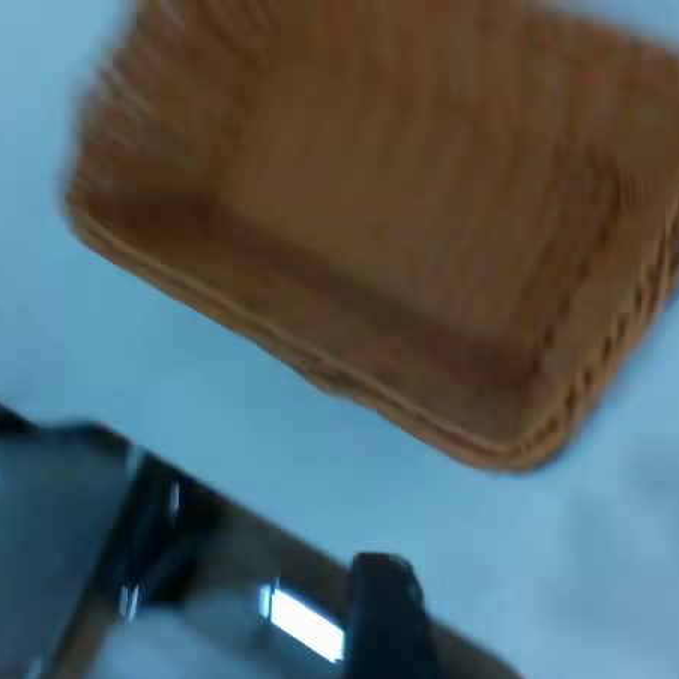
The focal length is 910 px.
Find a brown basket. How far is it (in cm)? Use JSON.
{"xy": [412, 211], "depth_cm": 57.4}
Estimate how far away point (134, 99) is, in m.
0.553
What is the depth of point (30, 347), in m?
0.695
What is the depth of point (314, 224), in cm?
60.0
